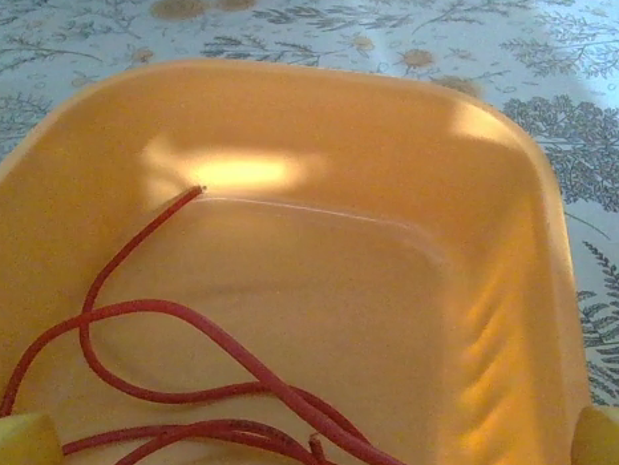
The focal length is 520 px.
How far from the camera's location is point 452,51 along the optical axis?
32.4cm

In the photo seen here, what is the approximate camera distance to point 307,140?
0.198 metres

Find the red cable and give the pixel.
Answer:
(213, 393)

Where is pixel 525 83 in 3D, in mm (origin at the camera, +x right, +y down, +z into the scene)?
(125, -86, 299)

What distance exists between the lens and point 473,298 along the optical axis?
185mm

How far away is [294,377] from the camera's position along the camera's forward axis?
0.175 metres

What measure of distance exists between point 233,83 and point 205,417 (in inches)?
4.51

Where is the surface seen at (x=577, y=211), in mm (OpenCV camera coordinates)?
(120, -9, 231)

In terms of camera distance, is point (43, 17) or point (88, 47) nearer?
point (88, 47)

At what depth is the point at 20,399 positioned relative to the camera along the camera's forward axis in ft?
0.532

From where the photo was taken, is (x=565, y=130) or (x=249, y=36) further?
(x=249, y=36)

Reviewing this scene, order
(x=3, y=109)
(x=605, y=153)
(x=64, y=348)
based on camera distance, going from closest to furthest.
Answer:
(x=64, y=348) → (x=605, y=153) → (x=3, y=109)

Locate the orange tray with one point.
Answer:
(506, 254)

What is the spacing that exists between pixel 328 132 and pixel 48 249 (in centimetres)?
10.5

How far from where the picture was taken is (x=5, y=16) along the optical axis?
361mm

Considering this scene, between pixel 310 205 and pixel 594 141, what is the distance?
0.510 feet

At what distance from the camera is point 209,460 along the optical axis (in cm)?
15.7

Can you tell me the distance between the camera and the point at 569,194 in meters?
0.238

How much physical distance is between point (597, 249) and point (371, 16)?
0.727 feet
